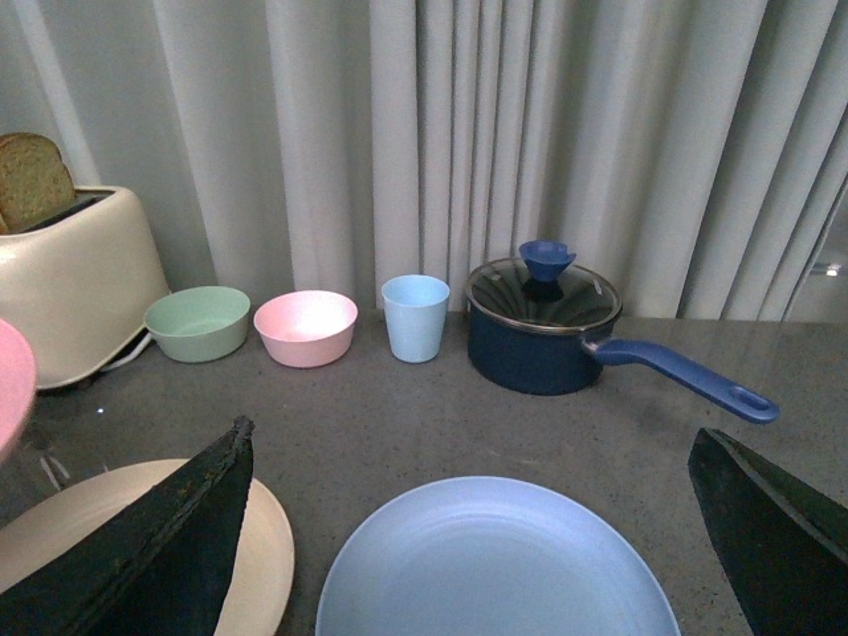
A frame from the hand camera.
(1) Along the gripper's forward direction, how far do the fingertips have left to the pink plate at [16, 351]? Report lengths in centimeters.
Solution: 21.3 centimeters
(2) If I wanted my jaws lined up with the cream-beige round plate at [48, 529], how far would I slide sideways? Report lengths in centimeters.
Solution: Left: 28.0 centimeters
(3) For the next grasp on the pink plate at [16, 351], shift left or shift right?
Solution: Left
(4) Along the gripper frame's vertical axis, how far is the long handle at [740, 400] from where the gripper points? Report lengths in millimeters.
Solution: Down: 187 millimeters
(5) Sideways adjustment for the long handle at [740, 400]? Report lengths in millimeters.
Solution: Right: 238 millimeters
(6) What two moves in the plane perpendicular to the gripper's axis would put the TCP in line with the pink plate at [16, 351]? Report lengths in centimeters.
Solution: Left: 27.8 centimeters and down: 11.9 centimeters
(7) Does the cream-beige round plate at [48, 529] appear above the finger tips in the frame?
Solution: No
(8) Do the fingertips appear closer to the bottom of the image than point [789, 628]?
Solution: No
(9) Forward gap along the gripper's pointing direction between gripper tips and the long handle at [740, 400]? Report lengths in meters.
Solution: 0.250 meters
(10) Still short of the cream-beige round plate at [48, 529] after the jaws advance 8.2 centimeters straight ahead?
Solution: Yes
